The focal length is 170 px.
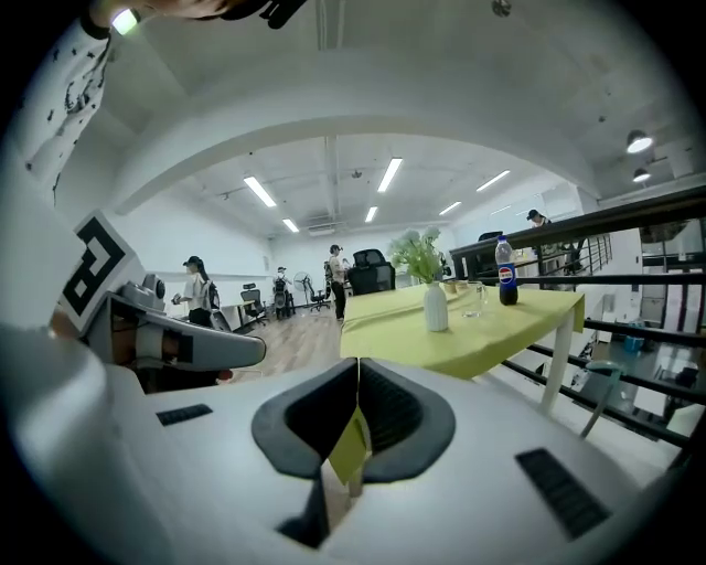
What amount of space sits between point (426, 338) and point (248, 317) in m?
5.120

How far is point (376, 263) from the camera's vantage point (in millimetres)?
1520

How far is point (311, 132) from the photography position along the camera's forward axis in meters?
1.098

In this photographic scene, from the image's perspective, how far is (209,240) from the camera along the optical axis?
3.062 metres

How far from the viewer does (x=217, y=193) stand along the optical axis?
3025mm

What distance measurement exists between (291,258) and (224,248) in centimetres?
245.7

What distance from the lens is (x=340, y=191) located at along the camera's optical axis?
445.3 cm

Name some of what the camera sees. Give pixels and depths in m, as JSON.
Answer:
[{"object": "bottle", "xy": [506, 273], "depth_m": 0.433}, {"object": "desk", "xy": [463, 332], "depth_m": 0.346}]

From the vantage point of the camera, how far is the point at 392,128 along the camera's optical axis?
1164 millimetres

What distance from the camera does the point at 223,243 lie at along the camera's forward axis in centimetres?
357.7

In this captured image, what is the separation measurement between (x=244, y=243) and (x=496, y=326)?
583.6cm

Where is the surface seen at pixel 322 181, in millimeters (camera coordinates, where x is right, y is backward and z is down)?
(-872, -3775, -2399)

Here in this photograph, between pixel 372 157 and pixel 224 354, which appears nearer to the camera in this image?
pixel 224 354

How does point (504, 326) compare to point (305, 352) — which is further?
point (305, 352)

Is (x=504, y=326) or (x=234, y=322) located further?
(x=234, y=322)

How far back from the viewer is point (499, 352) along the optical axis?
0.832 ft

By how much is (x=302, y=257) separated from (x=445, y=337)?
597.0 cm

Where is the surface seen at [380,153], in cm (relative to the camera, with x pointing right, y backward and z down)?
(49.7, -317.1, -273.6)
